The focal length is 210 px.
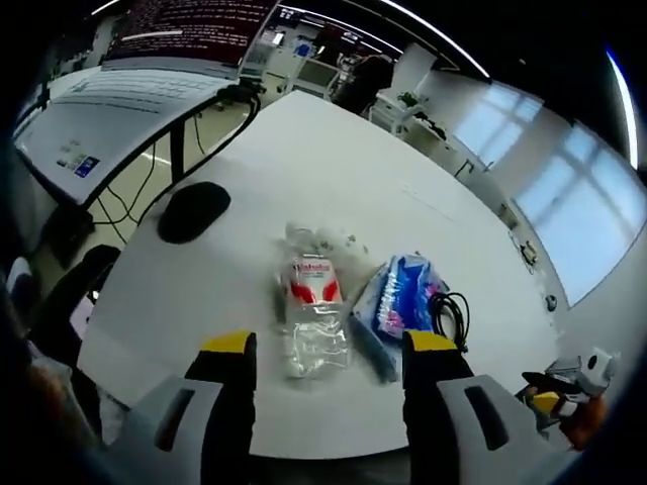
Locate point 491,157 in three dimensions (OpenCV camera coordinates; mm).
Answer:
(2681, -1379, 2569)

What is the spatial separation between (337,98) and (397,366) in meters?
2.92

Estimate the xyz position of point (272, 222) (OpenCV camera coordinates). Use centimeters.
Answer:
(-7.8, -2.4, 28.6)

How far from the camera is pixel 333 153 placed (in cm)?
51.1

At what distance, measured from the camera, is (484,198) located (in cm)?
146.2

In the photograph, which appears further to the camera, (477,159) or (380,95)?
(477,159)

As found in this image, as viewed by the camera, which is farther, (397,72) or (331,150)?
(397,72)

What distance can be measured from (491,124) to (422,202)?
12.795 feet

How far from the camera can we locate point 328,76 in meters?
1.85

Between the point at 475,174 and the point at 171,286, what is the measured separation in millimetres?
2018

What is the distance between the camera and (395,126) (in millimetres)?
2062

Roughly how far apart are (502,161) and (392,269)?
11.689ft

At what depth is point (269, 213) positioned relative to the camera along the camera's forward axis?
293 mm

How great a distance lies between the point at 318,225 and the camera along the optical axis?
32.3 cm

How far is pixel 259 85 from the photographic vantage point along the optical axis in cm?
234.8

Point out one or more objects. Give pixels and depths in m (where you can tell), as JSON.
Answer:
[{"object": "crushed clear plastic bottle", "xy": [313, 312]}, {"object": "soft blue-and-white printed packet", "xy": [401, 295], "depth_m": 0.276}, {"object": "coiled black cable", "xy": [451, 312]}, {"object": "round white table", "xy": [335, 163], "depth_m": 0.478}]

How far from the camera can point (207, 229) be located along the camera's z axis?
23.2cm

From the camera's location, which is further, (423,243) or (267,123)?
(267,123)
